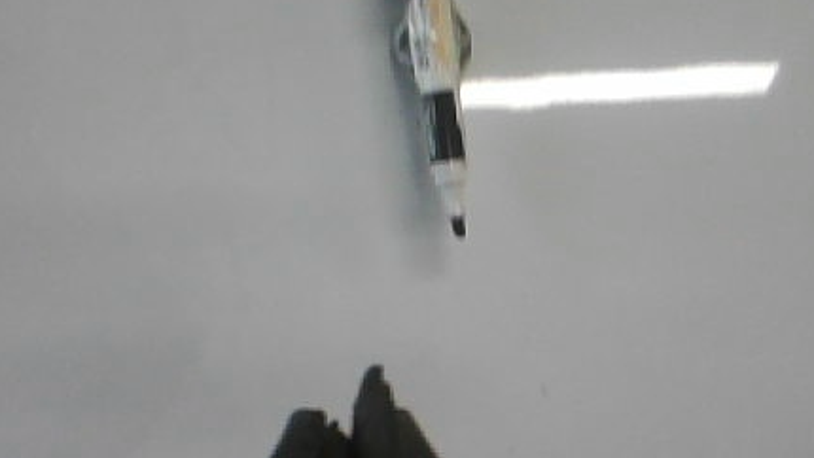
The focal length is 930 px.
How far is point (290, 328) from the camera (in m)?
0.39
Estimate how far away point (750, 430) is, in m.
0.39
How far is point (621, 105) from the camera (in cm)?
37.4
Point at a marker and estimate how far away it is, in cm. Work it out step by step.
Position in the image: (432, 36)
Edges: (400, 59), (466, 59)
Apparent span = 466 − 400 = 66 px
Actual span ≈ 2.6 cm
Distance = focal length × actual span / apparent span = 930 × 2.6 / 66 = 36.6 cm
